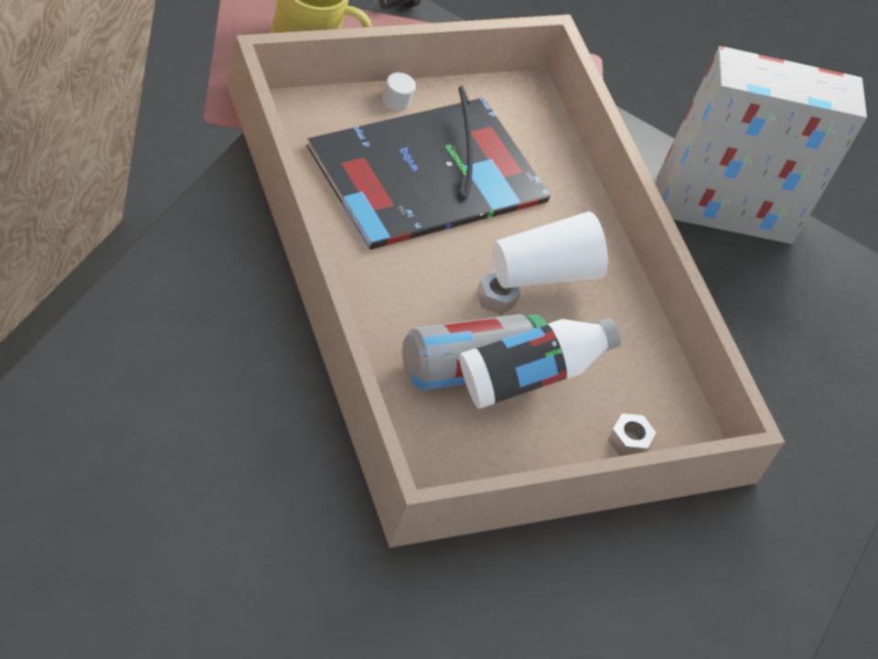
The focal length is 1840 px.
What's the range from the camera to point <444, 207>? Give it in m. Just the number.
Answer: 1.98
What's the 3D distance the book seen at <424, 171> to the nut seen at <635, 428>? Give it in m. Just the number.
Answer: 0.38
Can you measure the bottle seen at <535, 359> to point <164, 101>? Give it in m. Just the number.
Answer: 1.38
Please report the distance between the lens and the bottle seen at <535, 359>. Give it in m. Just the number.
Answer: 1.76
